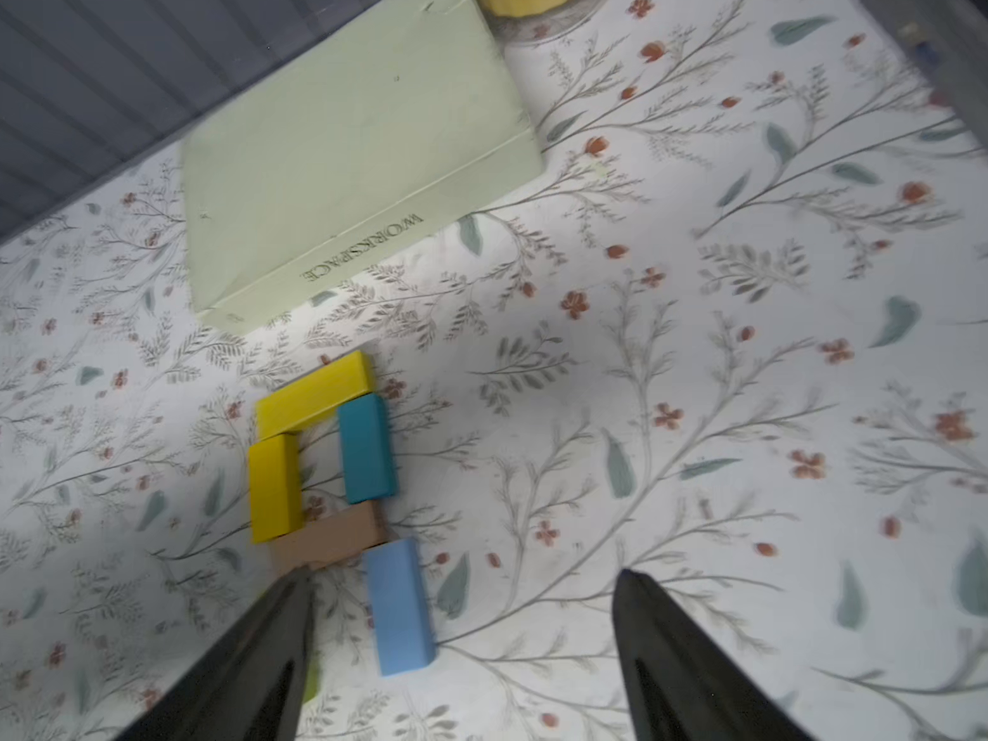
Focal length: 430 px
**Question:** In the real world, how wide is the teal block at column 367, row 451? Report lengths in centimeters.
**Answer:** 3 centimeters

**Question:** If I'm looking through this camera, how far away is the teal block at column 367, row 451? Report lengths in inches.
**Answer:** 11 inches

